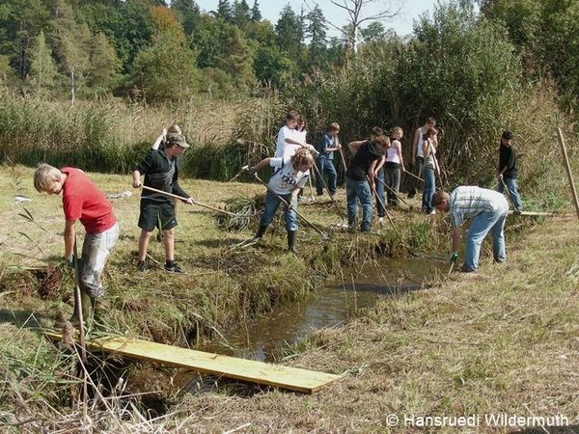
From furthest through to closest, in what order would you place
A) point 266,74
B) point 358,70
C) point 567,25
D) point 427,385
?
1. point 266,74
2. point 567,25
3. point 358,70
4. point 427,385

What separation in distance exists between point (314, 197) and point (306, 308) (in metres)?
5.30

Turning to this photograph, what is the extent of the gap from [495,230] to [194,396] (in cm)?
513

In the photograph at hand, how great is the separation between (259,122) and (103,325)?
10447 mm

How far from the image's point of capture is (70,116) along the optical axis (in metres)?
18.1

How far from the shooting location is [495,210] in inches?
340

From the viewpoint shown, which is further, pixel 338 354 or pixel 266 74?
pixel 266 74

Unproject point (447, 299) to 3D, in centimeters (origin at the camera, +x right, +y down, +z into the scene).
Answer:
(163, 85, 754)

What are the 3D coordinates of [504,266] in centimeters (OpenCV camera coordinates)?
(261, 60, 889)

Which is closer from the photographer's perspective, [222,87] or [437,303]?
[437,303]

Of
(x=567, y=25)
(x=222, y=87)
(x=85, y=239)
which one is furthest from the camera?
(x=222, y=87)

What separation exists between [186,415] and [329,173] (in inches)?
370

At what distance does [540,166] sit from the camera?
14625mm

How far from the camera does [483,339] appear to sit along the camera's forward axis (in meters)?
6.17

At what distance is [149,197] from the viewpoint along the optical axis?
8141 millimetres

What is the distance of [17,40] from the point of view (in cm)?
6606

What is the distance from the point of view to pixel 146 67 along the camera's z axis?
4191 cm

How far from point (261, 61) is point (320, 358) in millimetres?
74990

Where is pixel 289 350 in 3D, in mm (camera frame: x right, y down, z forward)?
(-5, 1270, 6945)

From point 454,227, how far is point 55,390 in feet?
15.8

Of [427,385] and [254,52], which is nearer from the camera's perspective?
[427,385]

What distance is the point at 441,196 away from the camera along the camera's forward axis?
27.2ft

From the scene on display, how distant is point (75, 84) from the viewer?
4659 cm
